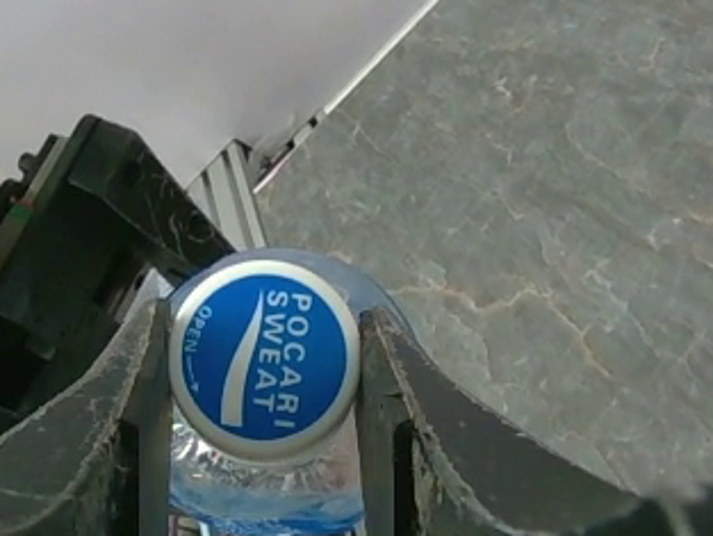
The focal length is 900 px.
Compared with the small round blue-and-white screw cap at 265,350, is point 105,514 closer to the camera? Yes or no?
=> Yes
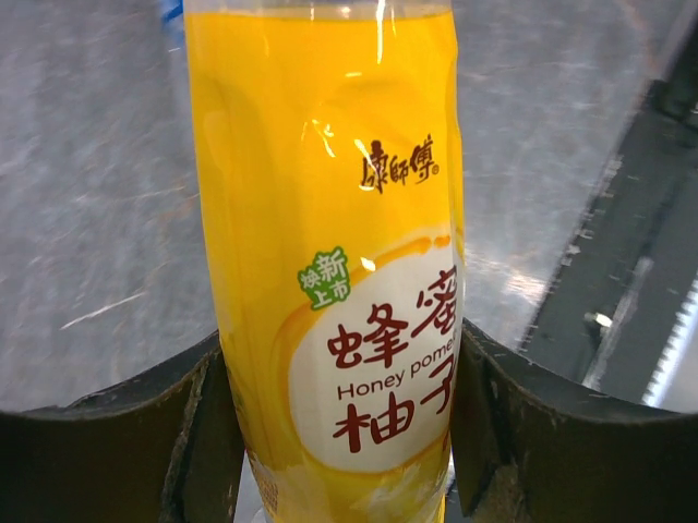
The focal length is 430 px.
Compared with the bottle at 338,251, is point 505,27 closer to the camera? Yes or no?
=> No
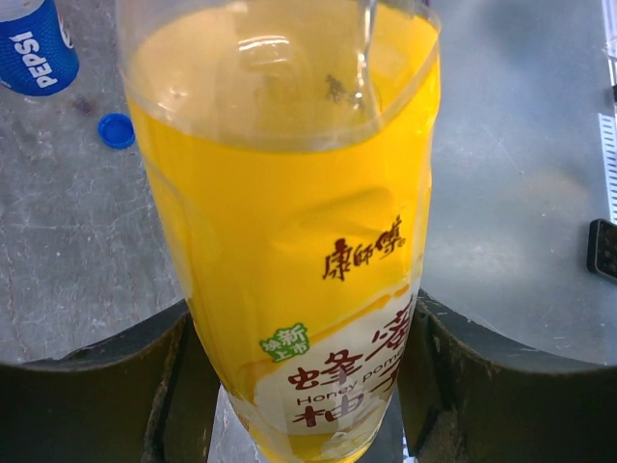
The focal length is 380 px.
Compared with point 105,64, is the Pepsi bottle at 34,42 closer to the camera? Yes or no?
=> Yes
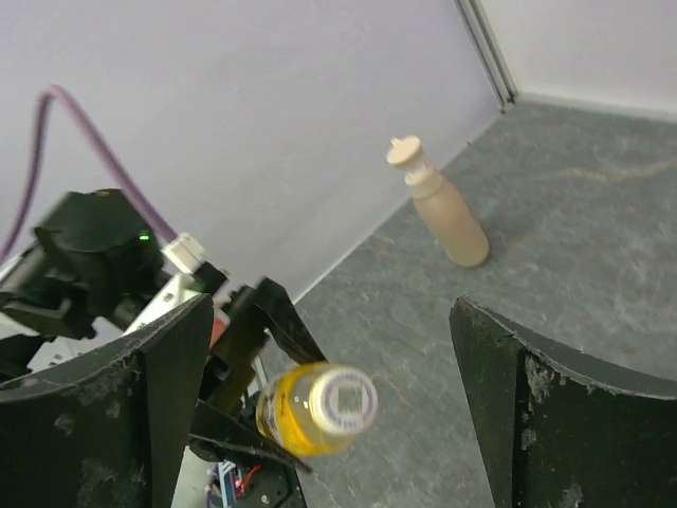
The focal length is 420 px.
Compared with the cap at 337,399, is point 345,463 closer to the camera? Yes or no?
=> No
